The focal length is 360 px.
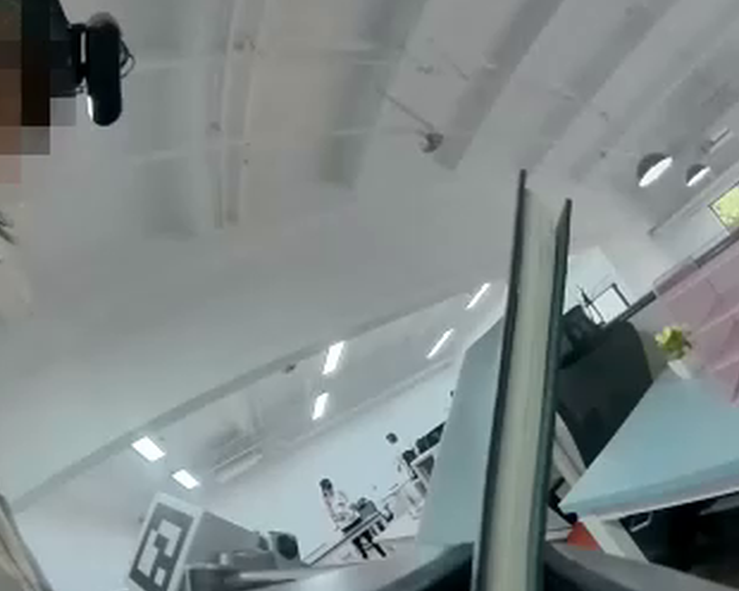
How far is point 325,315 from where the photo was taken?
3444mm

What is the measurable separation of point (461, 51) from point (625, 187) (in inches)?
148.02

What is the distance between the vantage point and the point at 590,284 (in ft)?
16.189

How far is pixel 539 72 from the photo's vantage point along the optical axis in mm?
3261

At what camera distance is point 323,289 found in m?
3.459

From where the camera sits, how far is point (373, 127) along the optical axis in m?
3.047

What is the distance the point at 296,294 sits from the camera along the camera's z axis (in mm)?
3372

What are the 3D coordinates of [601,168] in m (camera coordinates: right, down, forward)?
(3.128, -2.006, 4.415)

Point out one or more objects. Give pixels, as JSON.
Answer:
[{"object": "notebook", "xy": [518, 482]}]

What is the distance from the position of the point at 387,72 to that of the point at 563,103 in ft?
7.326

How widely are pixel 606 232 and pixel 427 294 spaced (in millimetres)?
3568

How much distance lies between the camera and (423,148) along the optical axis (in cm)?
269.8

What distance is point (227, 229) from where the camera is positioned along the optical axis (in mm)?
3177

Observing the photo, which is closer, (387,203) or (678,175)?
(387,203)

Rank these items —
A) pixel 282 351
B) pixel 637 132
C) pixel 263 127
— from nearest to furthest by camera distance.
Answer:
pixel 263 127 < pixel 282 351 < pixel 637 132

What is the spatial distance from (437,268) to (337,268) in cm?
111.1

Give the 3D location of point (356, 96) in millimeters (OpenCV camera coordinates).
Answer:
(-173, -1519, 2802)

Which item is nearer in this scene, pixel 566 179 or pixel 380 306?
pixel 380 306
